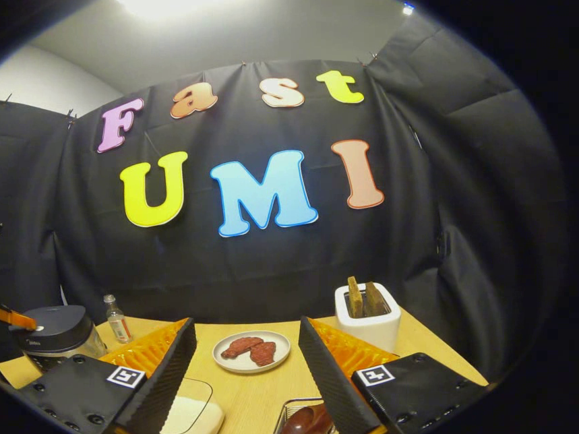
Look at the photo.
How far does the surface at column 165, row 77 lie from the point of view of this shot, in inches? Number only.
=> 56.7
What's the as-the-crow-flies distance from the surface at column 96, row 242 to the surface at column 234, row 326, in inches? Number only.
=> 29.1
From the viewpoint of this shot, is the small bottle under 40 inches away? (yes/no)
=> Yes.
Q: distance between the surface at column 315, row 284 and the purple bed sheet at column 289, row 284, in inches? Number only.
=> Not in the image.
